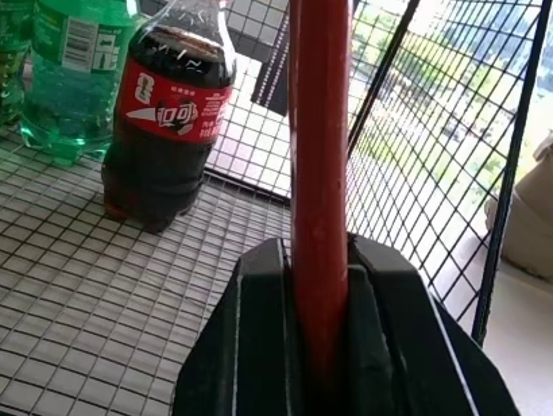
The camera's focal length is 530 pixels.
Looking through the camera, point <162, 81> is about 0.269 meters away.
The camera's distance to point <314, 177> comes out to 0.069 meters.
In the real scene, point <162, 81> and point <2, 376> are separated by 0.154 meters, point to point.
Of point <107, 199> and point <2, 376>, the one nearer the lens is point <2, 376>.
